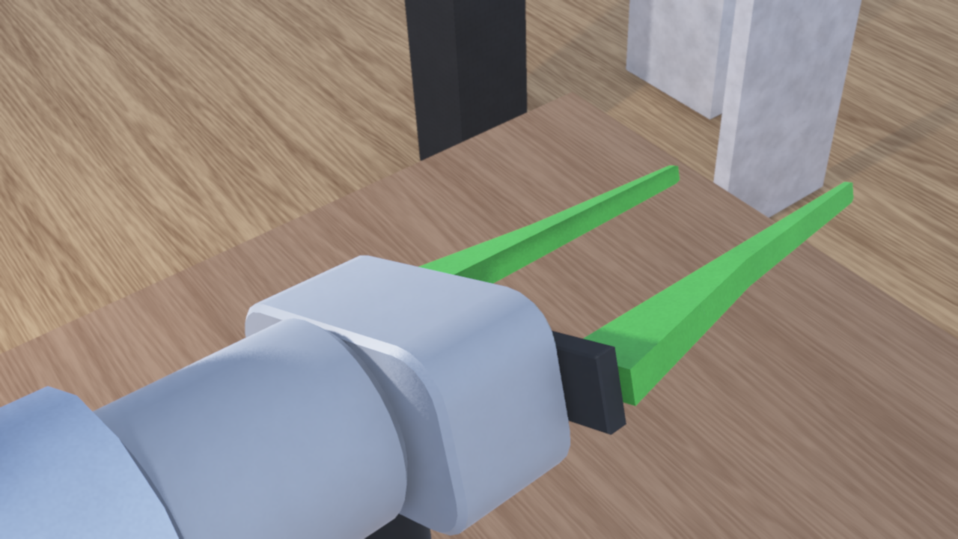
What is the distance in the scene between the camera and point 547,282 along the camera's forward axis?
2.227ft

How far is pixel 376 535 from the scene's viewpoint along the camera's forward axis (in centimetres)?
42.2

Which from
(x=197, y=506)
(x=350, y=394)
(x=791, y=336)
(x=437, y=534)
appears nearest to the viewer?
(x=197, y=506)

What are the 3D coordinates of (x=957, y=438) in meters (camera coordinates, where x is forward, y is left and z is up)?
(0.575, -0.252, -0.089)

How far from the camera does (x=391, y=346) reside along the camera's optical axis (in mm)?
212

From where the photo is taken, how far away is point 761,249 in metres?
0.27

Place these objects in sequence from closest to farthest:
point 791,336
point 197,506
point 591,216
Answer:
point 197,506, point 591,216, point 791,336

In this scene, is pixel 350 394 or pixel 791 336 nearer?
pixel 350 394

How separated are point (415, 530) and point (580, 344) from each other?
23.5cm

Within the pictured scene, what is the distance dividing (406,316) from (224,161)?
2.02 meters

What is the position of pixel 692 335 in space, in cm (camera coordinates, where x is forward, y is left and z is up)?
(24.5, -4.8, -1.5)

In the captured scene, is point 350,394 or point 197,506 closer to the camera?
point 197,506

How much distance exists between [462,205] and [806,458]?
287 millimetres

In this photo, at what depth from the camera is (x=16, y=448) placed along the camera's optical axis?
0.18 meters

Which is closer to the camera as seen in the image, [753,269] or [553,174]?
[753,269]

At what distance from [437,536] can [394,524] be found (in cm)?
12.4

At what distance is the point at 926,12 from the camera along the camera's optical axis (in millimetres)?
2492

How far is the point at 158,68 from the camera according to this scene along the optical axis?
8.039 ft

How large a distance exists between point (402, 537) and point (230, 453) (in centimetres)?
24.8

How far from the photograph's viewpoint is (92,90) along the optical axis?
239.3 cm

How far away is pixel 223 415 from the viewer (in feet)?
0.65

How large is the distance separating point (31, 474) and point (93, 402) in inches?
18.55

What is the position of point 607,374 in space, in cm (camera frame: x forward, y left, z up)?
(22.2, -2.6, -2.1)
